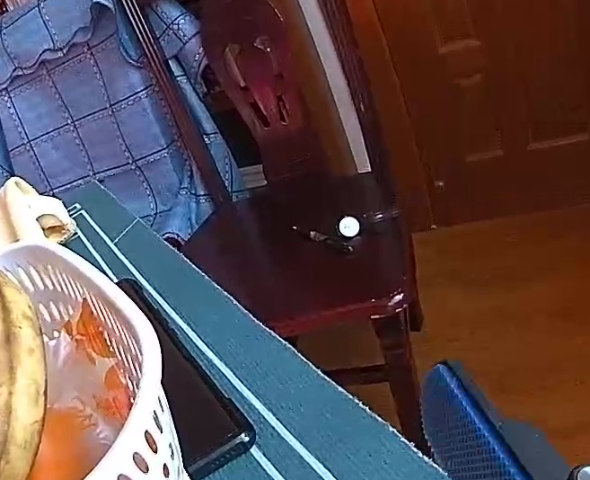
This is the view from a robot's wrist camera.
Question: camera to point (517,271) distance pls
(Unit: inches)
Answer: 50.6in.

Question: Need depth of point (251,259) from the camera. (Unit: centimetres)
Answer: 90.7cm.

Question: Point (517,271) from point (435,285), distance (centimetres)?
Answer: 21.1cm.

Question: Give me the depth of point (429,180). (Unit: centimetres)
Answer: 147.1cm.

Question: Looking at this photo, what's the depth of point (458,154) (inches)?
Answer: 55.5in.

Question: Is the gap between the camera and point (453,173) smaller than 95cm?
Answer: No.

